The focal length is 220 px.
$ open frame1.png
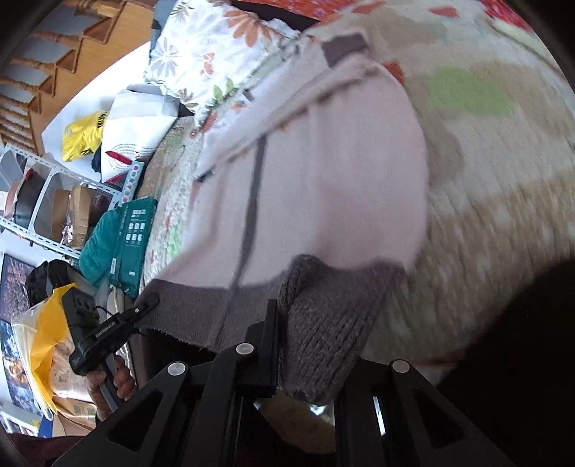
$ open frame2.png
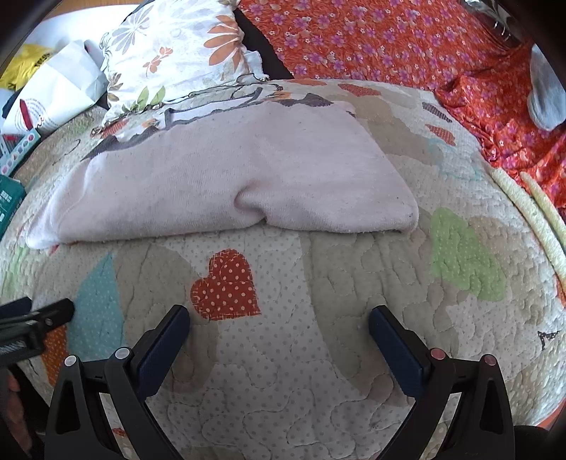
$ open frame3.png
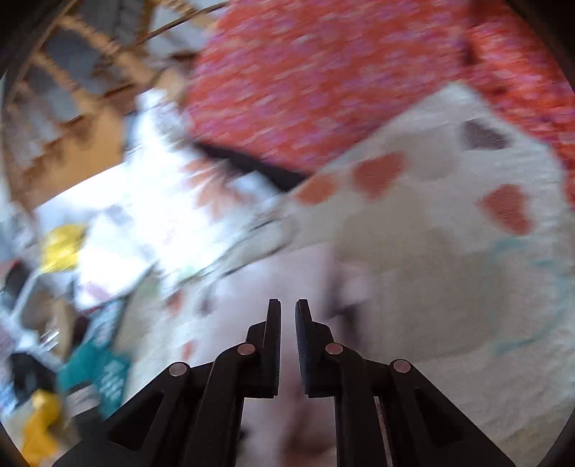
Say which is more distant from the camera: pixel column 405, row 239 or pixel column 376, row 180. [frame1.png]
Pixel column 376, row 180, by depth.
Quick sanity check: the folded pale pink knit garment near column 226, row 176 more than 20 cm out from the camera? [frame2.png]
No.
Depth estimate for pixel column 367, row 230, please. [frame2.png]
That's 12.9 cm.
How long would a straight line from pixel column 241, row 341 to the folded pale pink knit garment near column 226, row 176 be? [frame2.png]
It's about 9.6 cm.
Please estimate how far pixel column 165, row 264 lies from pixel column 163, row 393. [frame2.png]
Close to 8.1 cm.
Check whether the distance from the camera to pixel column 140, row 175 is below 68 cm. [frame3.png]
Yes.
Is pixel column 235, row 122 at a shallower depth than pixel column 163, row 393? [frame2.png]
No.
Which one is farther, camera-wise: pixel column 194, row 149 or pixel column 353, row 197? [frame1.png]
Pixel column 194, row 149.
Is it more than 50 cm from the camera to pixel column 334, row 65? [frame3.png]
No.
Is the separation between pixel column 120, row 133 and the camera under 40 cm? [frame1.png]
No.
